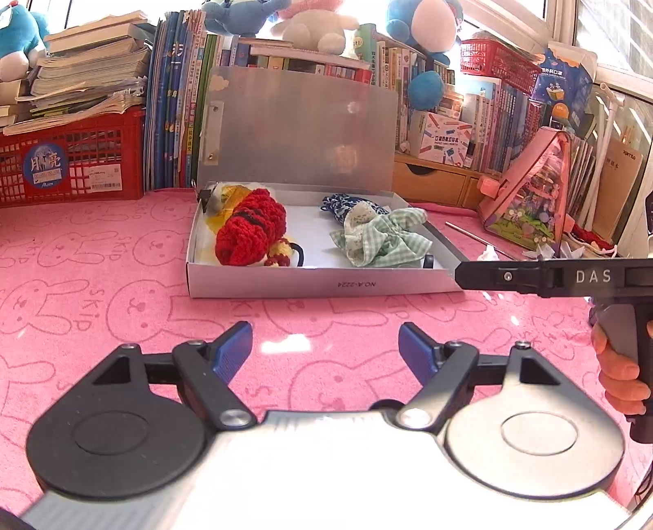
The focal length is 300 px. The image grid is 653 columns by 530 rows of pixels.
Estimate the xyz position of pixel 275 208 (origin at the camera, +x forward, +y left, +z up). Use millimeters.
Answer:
(278, 47, 45)

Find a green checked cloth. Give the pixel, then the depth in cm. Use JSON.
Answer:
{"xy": [378, 241], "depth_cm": 32.4}

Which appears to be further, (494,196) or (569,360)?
(494,196)

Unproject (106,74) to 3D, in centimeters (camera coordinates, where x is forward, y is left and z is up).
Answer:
(28.6, 30.9, 25.6)

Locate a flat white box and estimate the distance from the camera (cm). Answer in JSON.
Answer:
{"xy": [318, 283], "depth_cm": 26.6}

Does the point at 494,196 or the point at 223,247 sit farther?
the point at 494,196

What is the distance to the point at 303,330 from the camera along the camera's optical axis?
0.783 ft

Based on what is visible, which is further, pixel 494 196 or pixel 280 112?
pixel 494 196

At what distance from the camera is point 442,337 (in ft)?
0.842

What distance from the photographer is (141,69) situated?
0.314 m

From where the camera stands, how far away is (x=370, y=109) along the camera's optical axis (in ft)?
1.522

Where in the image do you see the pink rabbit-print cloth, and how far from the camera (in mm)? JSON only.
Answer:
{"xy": [101, 264], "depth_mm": 252}

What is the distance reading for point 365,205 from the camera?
13.80 inches

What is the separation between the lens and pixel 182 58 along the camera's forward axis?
1.109 ft

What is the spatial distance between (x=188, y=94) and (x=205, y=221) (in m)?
0.214

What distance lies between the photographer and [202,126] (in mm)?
395

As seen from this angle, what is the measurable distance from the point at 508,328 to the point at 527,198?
1.090ft

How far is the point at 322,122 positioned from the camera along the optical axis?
17.79 inches

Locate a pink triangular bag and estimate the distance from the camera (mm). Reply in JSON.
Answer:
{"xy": [534, 191], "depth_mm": 471}

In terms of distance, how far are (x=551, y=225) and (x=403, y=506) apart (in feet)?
2.050

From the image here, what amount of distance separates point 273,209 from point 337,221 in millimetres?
172
